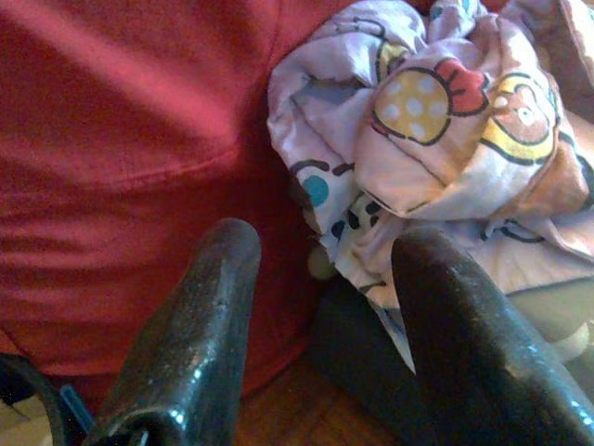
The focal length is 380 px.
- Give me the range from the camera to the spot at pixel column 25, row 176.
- 22.1 cm
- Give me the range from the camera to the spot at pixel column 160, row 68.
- 22.7 cm
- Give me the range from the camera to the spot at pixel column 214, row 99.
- 28.5 cm
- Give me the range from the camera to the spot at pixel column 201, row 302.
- 6.4 cm
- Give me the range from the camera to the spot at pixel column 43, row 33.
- 17.0 cm
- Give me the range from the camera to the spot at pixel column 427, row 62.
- 30.7 cm
